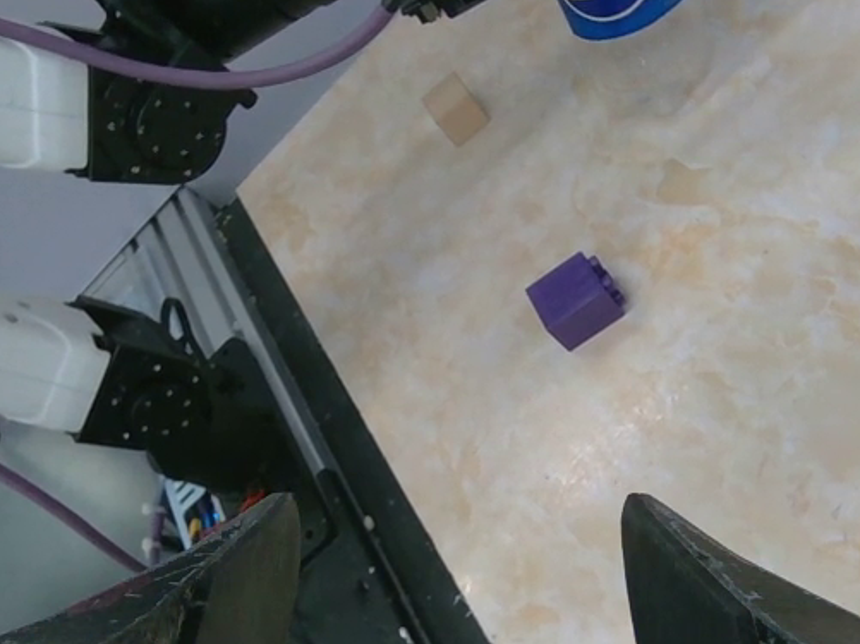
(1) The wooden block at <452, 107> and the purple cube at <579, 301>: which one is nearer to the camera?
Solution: purple cube
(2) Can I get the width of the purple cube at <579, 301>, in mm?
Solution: 44
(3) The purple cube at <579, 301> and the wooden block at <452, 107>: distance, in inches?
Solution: 7.6
